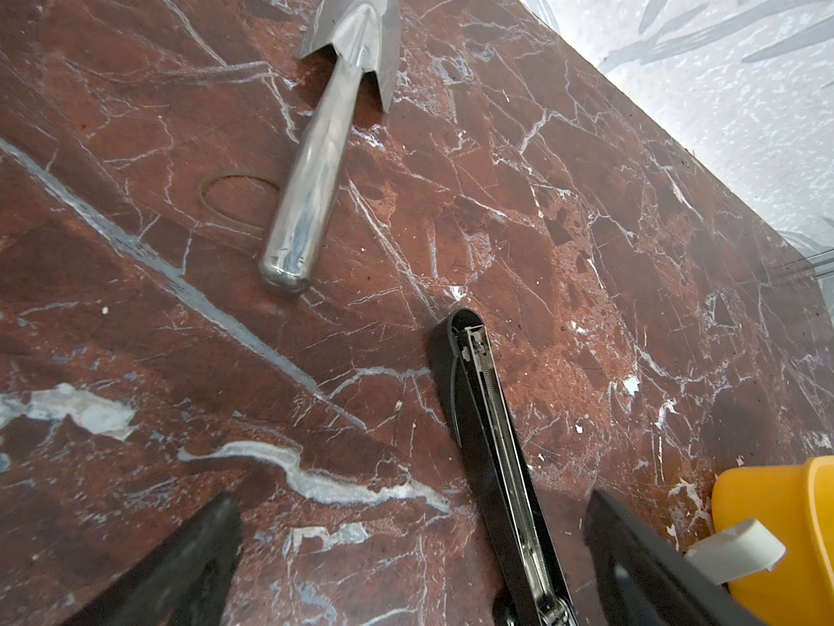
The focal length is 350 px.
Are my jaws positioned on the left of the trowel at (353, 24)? no
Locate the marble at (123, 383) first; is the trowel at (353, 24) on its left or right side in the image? right
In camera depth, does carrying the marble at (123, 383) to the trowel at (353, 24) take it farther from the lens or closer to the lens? farther
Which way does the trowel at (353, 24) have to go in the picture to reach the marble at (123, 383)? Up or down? down
